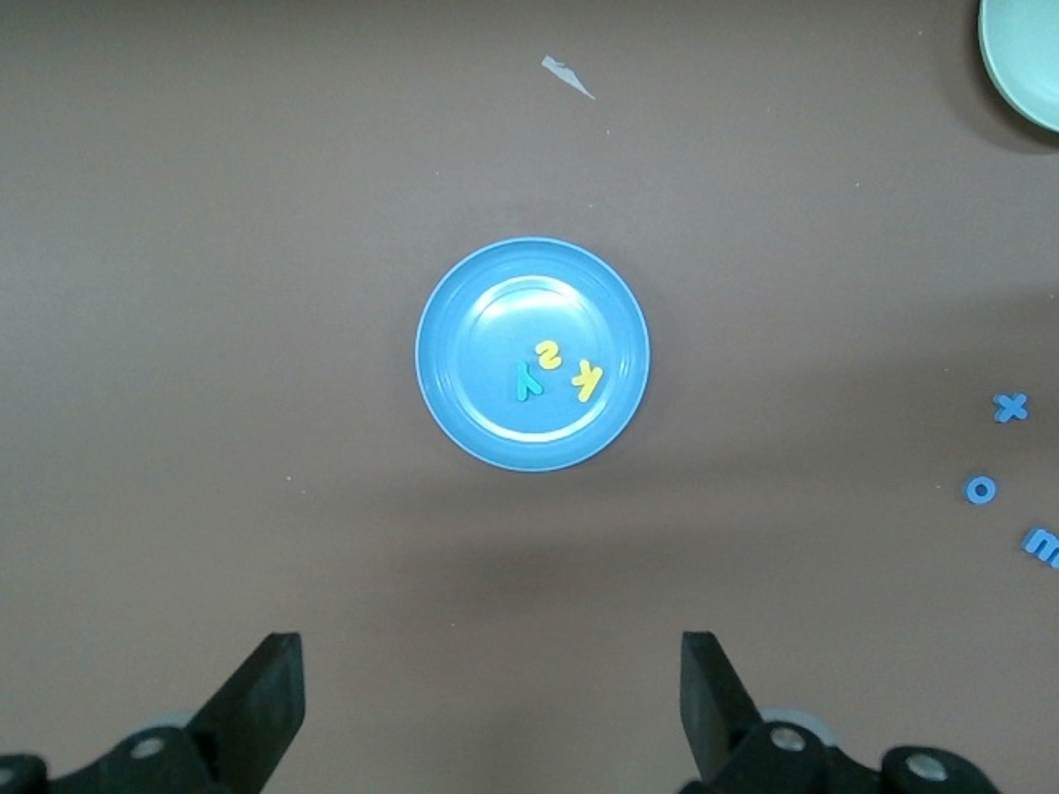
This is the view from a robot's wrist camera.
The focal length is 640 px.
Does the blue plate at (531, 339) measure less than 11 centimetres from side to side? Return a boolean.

false

